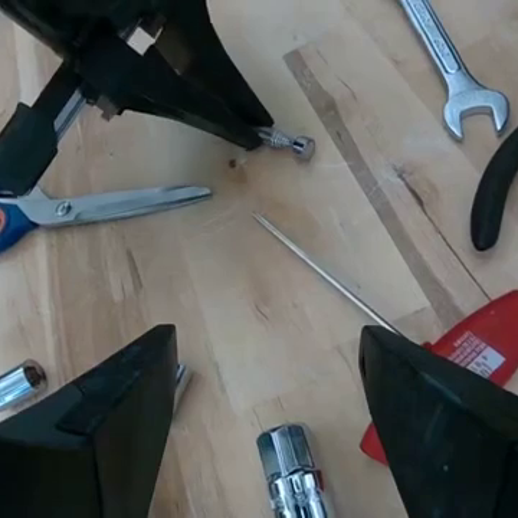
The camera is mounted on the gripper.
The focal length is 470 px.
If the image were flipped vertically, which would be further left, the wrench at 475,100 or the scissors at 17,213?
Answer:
The scissors.
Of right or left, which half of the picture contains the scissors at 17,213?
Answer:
Left.
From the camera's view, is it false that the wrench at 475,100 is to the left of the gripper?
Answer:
Yes.
